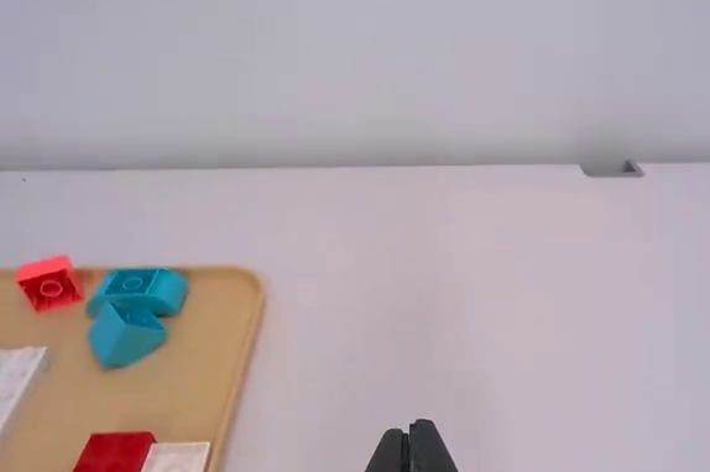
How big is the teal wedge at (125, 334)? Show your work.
Physical size ≈ 4.2 cm
Opposite edges: (110, 303), (138, 359)
Size in pixels = √((138 − 110)² + (359 − 303)²) = 63 px
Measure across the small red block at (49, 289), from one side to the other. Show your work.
Physical size ≈ 3.7 cm
Opposite edges: (42, 261), (55, 308)
Size in pixels = √((55 − 42)² + (308 − 261)²) = 49 px
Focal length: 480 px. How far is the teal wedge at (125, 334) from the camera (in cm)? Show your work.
Depth = focal length × physical size ÷ size in pixels = 480 × 4.2 ÷ 63 = 32.0 cm
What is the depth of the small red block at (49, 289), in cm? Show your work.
Depth = focal length × physical size ÷ size in pixels = 480 × 3.7 ÷ 49 = 36.2 cm
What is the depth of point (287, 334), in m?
0.345
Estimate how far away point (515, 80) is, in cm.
51.2
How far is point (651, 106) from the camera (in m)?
0.534
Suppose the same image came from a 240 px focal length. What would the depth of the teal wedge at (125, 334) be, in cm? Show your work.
Depth = focal length × physical size ÷ size in pixels = 240 × 4.2 ÷ 63 = 16.0 cm
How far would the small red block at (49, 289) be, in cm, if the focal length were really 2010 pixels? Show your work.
Depth = focal length × physical size ÷ size in pixels = 2010 × 3.7 ÷ 49 = 151.8 cm
